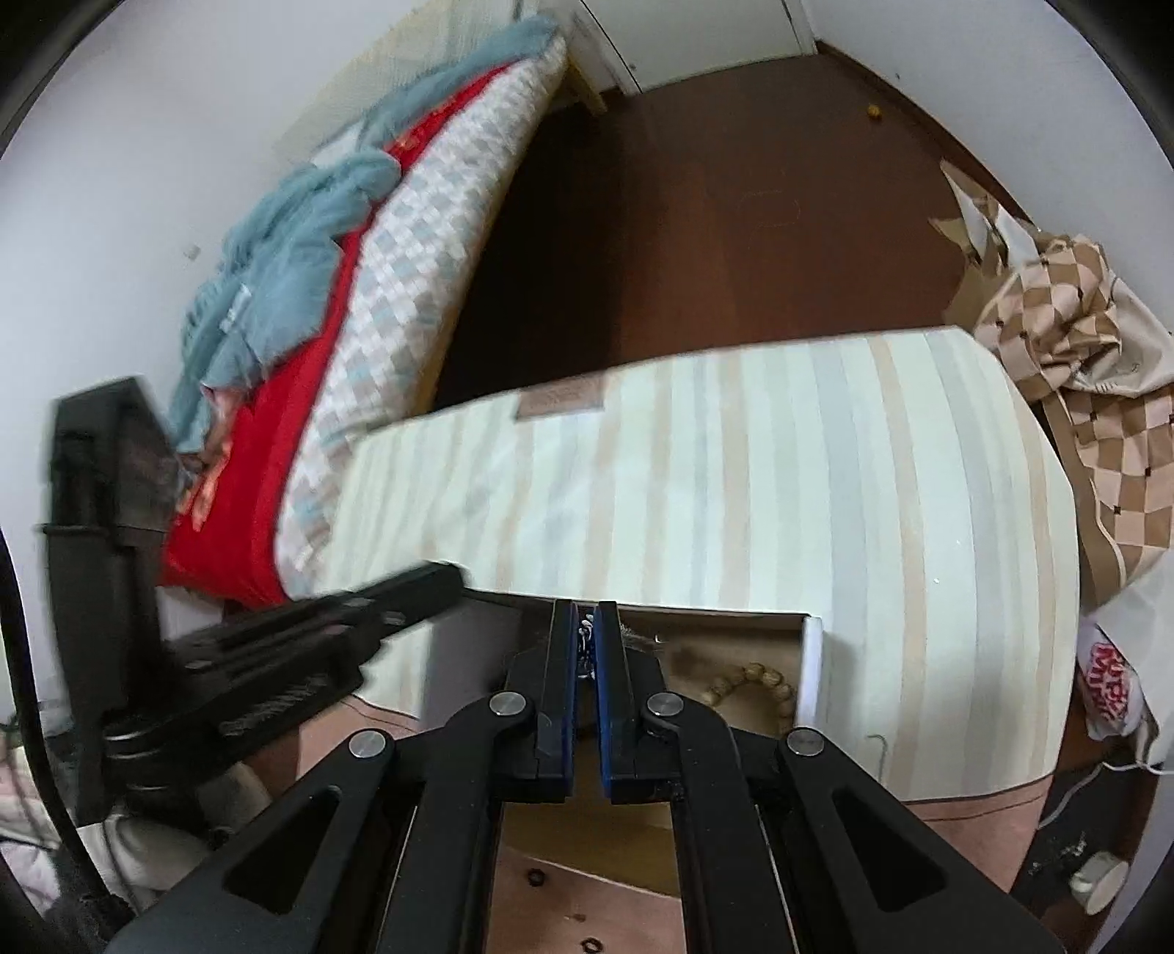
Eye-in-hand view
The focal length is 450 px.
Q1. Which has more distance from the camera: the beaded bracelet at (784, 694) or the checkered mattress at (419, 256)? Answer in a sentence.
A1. The more distant is the checkered mattress.

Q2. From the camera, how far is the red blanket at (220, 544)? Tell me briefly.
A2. Looks like 48.7 centimetres.

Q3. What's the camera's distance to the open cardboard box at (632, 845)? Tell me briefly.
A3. Maybe 16.8 centimetres.

